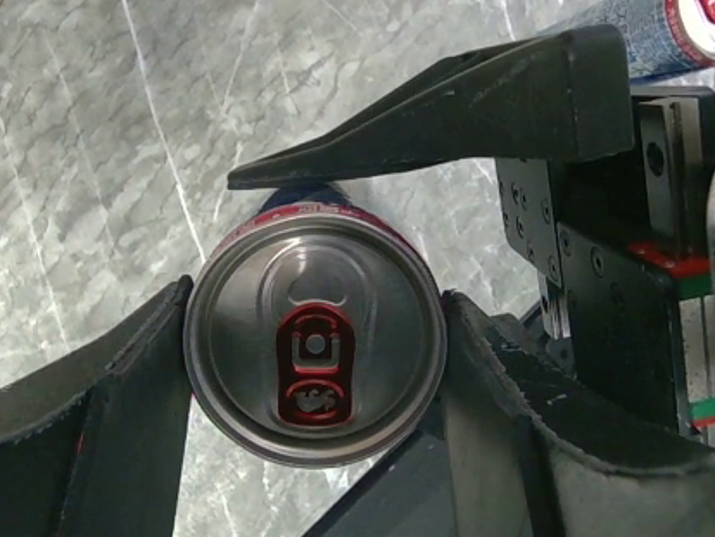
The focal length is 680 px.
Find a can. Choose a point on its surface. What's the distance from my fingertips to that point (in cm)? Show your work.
Where the fingertips would meet: pixel (324, 304), depth ~ 14.9 cm
Can: pixel (313, 315), depth ~ 12.9 cm
Ahead = object depth - fingertip depth = 12.9 - 14.9 = -2.0 cm
Right of the fingertips ~ -0.1 cm
Down from the fingertips ~ 0.0 cm
Distance = sqrt(ahead**2 + right**2 + down**2) = sqrt((-2.0)**2 + (-0.1)**2 + 0.0**2) = 2.0 cm
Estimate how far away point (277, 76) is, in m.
0.381
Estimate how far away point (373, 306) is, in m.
0.131
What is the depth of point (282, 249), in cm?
12.8
